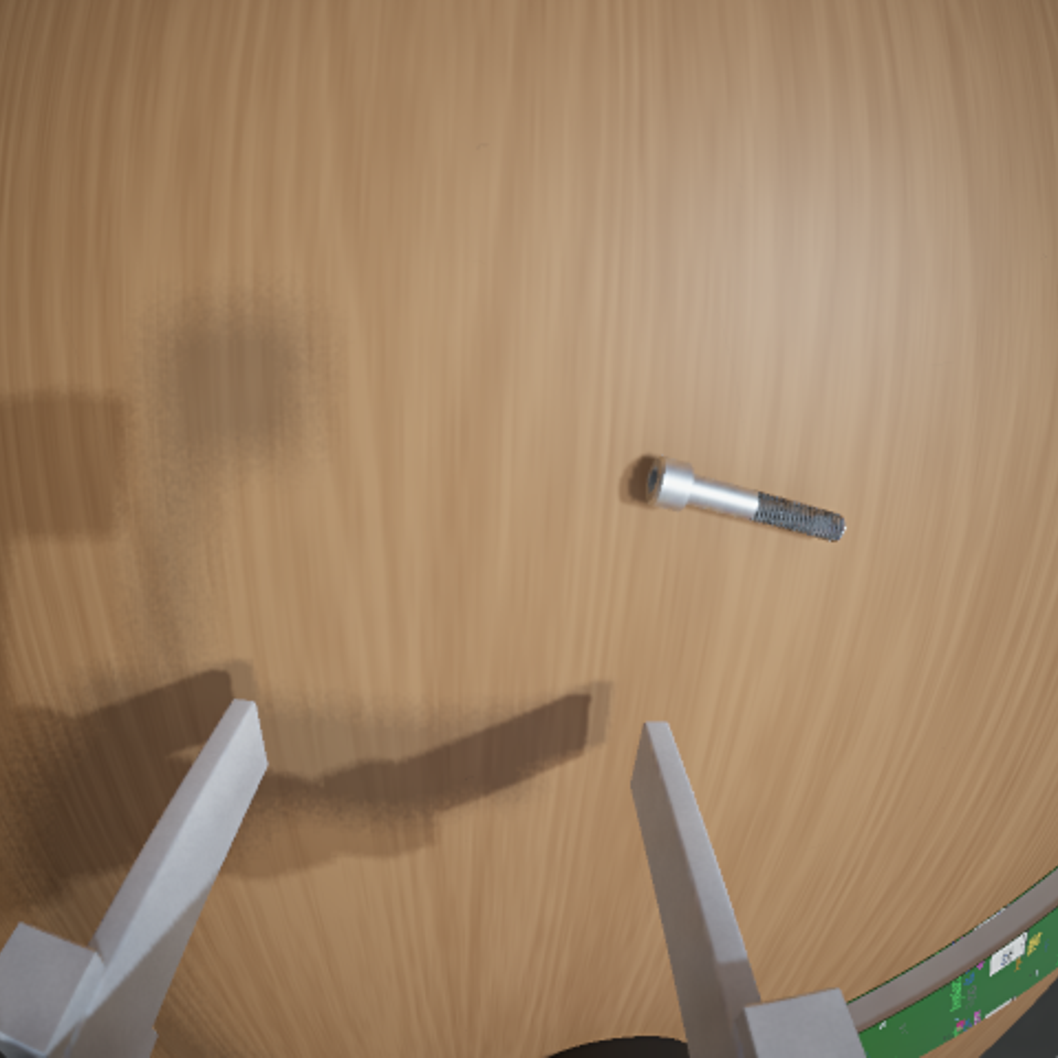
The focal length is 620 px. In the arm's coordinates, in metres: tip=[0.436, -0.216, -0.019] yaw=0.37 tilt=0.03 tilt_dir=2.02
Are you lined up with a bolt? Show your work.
Bolt: pixel (735, 501)
Going straight down, the gripper lands at: (452, 698)
Offset right in the image ≈ 0.069 m
Offset up in the image ≈ 0.064 m
Image right, in the arm's axes = (cos(yaw), sin(yaw)) = (cos(0.37), sin(0.37)) = (0.932, 0.362)
Image up, in the arm's axes = (-sin(yaw), cos(yaw)) = (-0.362, 0.932)
Move = offset right × image right + offset up × image up = 0.069 × (0.932, 0.362) + 0.064 × (-0.362, 0.932) = (0.041, 0.085) m
Target = tip + move = (0.436, -0.216) + (0.041, 0.085) = (0.477, -0.131) m
Length of the move = √(0.041² + 0.085²) = 0.094 m
Lined up (within 0.02 m)? 0.094 ≥ 0.02, so no
